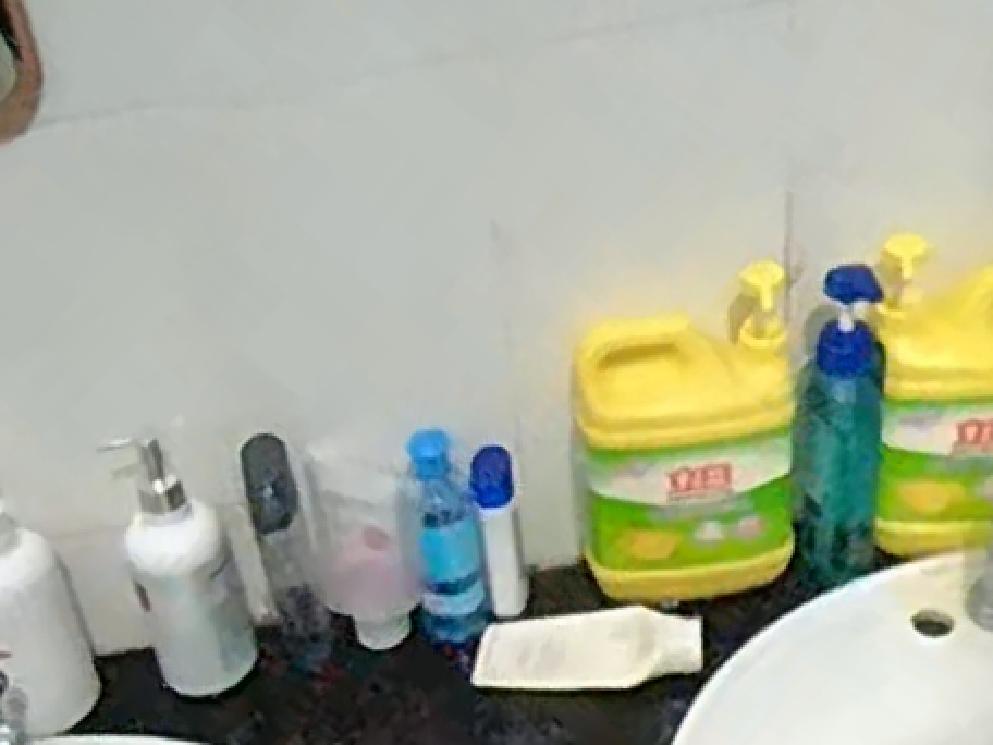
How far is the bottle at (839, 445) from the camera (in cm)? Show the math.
Edges: (843, 265), (832, 588)
Actual span: about 21.8 cm
Apparent span = sqrt((843 - 832)^2 + (588 - 265)^2) = 323 px
Focal length: about 1370 px
Depth = focal length * actual span / apparent span = 1370 * 21.8 / 323 = 92.5 cm
